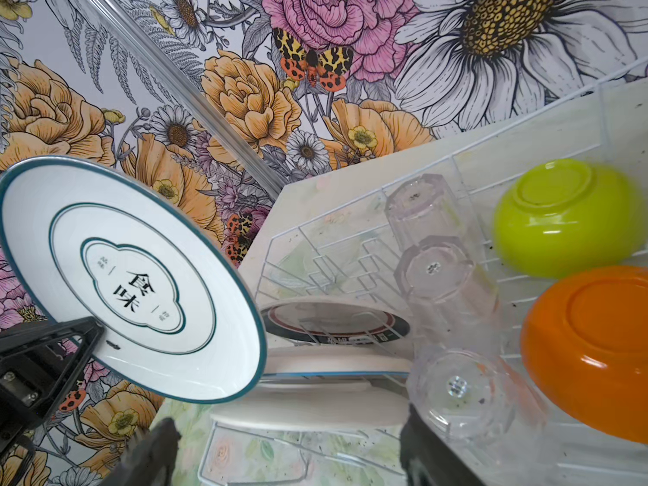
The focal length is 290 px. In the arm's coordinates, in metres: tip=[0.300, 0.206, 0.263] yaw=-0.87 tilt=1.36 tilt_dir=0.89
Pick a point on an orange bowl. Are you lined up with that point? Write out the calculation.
Orange bowl: pixel (622, 351)
Spot straight below the gripper: below the picture
Gap right in the picture ≈ 0.119 m
Gap up in the picture ≈ 0.059 m
Picture right, in the arm's axes = (cos(yaw), sin(yaw)) = (cos(-0.87), sin(-0.87)) = (0.645, -0.764)
Picture up, in the arm's axes = (-sin(yaw), cos(yaw)) = (0.764, 0.645)
Move = gap right × picture right + gap up × picture up = 0.119 × (0.645, -0.764) + 0.059 × (0.764, 0.645) = (0.122, -0.053) m
Target = tip + move = (0.300, 0.206) + (0.122, -0.053) = (0.422, 0.153) m
Distance to move = √(0.122² + (-0.053)²) = 0.133 m
Lined up (within 0.02 m)? 0.133 ≥ 0.02, so no
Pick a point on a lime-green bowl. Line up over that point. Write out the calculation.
Lime-green bowl: pixel (569, 217)
Spot straight below the gripper: below the picture
Gap right in the picture ≈ 0.154 m
Gap up in the picture ≈ 0.161 m
Picture right, in the arm's axes = (cos(yaw), sin(yaw)) = (cos(-0.87), sin(-0.87)) = (0.645, -0.764)
Picture up, in the arm's axes = (-sin(yaw), cos(yaw)) = (0.764, 0.645)
Move = gap right × picture right + gap up × picture up = 0.154 × (0.645, -0.764) + 0.161 × (0.764, 0.645) = (0.222, -0.014) m
Target = tip + move = (0.300, 0.206) + (0.222, -0.014) = (0.522, 0.192) m
Distance to move = √(0.222² + (-0.014)²) = 0.222 m
Lined up before the move (within 0.02 m)? 0.222 ≥ 0.02, so no
